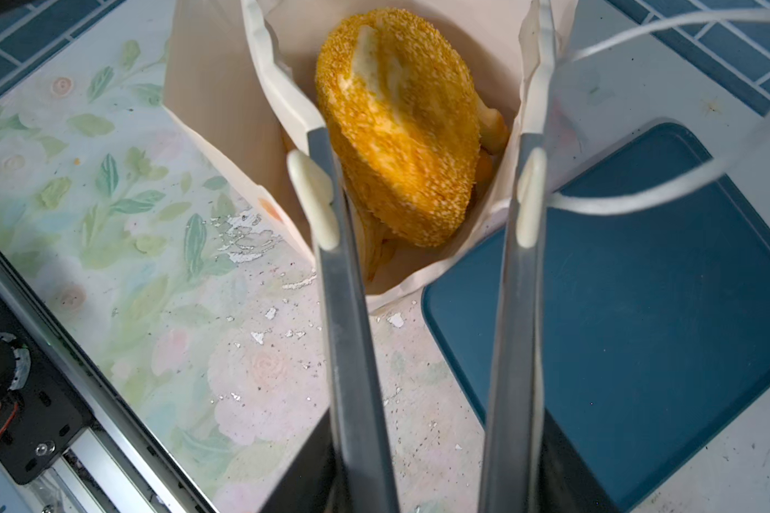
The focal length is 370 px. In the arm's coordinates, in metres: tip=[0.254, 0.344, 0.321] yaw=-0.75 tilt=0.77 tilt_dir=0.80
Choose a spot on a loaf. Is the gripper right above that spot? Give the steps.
Loaf: pixel (402, 128)
Going straight down, the gripper lands at: (417, 353)
Offset right in the image ≈ -0.010 m
Offset up in the image ≈ 0.109 m
Image right, in the arm's axes = (cos(yaw), sin(yaw)) = (cos(-0.75), sin(-0.75)) = (0.732, -0.682)
Image up, in the arm's axes = (-sin(yaw), cos(yaw)) = (0.682, 0.732)
Move = offset right · image right + offset up · image up = -0.010 · (0.732, -0.682) + 0.109 · (0.682, 0.732) = (0.067, 0.087) m
Target = tip + move = (0.254, 0.344) + (0.067, 0.087) = (0.321, 0.431) m
Length of the move = √(0.067² + 0.087²) = 0.110 m
Lined up (within 0.02 m)? 0.110 ≥ 0.02, so no
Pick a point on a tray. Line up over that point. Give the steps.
Tray: pixel (636, 317)
Going straight down, the gripper lands at: (417, 353)
Offset right in the image ≈ 0.233 m
Offset up in the image ≈ 0.034 m
Image right, in the arm's axes = (cos(yaw), sin(yaw)) = (cos(-0.75), sin(-0.75)) = (0.732, -0.682)
Image up, in the arm's axes = (-sin(yaw), cos(yaw)) = (0.682, 0.732)
Move = offset right · image right + offset up · image up = 0.233 · (0.732, -0.682) + 0.034 · (0.682, 0.732) = (0.194, -0.134) m
Target = tip + move = (0.254, 0.344) + (0.194, -0.134) = (0.448, 0.210) m
Length of the move = √(0.194² + (-0.134)²) = 0.236 m
Already lined up (within 0.02 m)? 0.236 ≥ 0.02, so no
